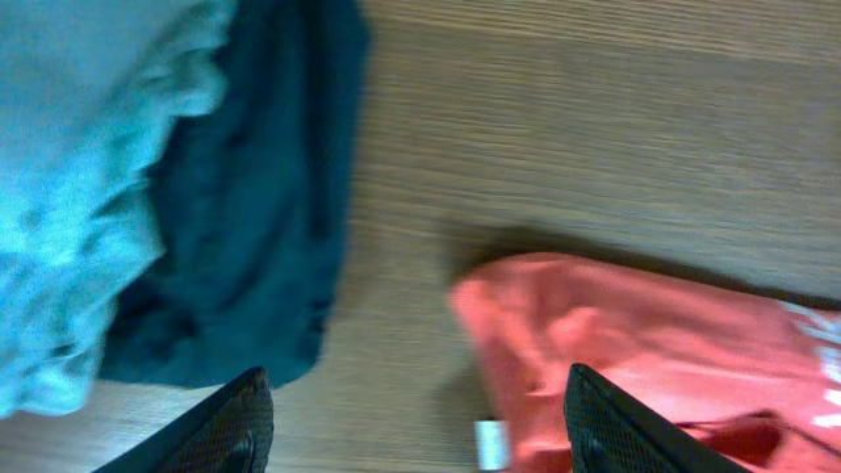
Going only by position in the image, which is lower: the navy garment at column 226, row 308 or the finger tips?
the finger tips
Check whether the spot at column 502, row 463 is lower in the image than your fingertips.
yep
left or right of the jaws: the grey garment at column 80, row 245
left
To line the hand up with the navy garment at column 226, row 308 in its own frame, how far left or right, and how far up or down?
left: 8.4 centimeters, then down: 3.7 centimeters
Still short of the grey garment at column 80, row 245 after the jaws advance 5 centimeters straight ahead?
yep
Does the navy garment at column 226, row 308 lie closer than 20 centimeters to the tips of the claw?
yep
